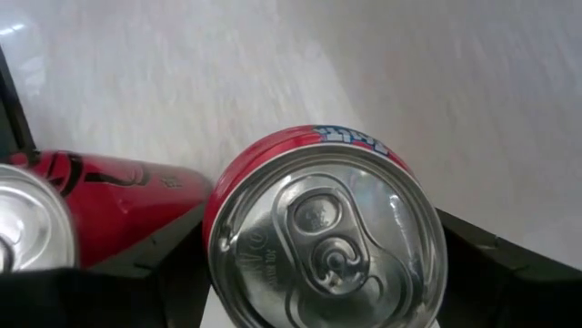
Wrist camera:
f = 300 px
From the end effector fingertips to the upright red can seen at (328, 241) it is 3.9 centimetres.
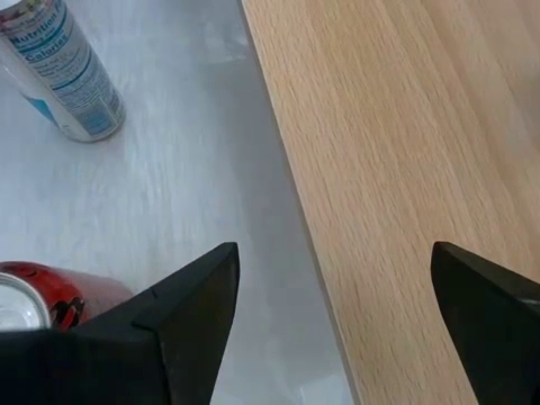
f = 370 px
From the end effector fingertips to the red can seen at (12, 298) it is 13.4 centimetres.
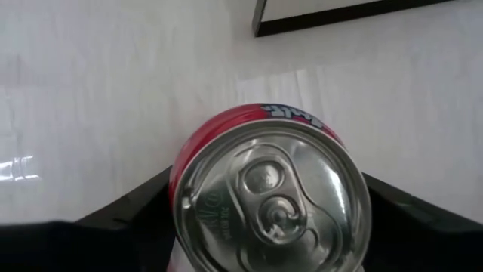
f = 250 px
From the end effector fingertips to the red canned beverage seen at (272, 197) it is 3.7 centimetres.
